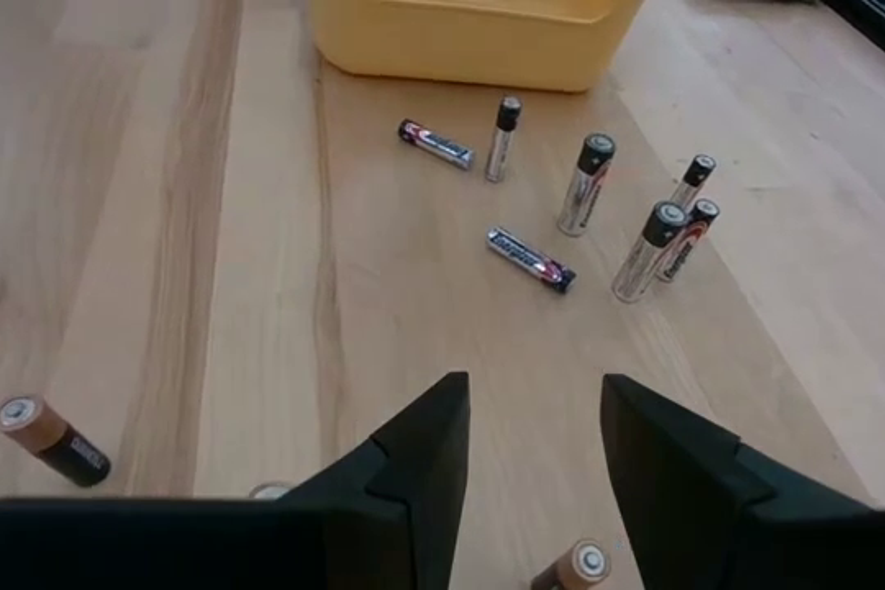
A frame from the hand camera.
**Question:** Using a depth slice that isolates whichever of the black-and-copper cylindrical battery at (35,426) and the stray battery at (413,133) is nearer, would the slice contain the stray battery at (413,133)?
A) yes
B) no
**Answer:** B

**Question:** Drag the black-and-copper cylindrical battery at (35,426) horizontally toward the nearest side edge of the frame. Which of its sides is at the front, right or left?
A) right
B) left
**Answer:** B

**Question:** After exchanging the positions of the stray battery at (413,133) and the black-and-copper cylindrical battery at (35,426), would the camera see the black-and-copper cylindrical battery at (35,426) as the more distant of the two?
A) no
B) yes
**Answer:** B

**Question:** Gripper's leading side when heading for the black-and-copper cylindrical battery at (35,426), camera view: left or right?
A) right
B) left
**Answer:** B

